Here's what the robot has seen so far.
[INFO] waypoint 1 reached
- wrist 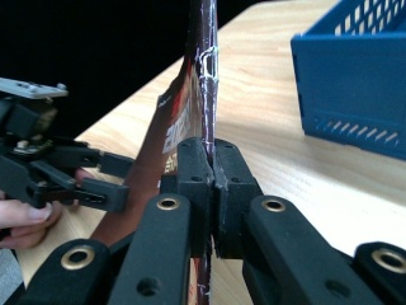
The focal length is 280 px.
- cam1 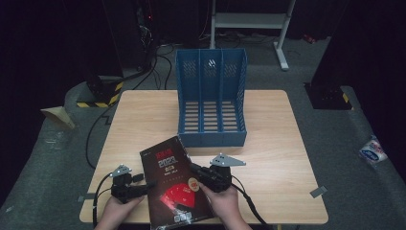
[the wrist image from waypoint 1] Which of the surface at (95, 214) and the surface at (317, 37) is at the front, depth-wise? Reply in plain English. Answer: I'd say the surface at (317, 37).
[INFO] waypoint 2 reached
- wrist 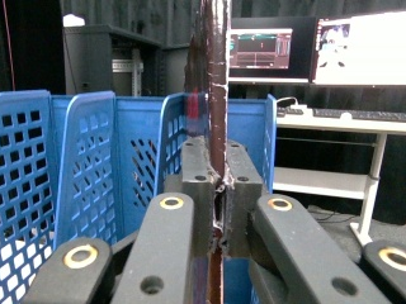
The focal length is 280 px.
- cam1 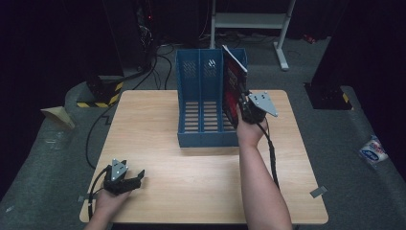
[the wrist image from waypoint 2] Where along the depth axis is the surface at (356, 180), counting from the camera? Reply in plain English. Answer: The surface at (356, 180) sits about 169.3 centimetres away.
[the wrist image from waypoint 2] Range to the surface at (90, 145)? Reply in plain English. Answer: Close to 26.7 centimetres.
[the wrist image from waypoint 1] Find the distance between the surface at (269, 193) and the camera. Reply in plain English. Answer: Estimated at 23.2 centimetres.
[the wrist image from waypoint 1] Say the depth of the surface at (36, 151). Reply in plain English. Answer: Depth: 23.6 centimetres.
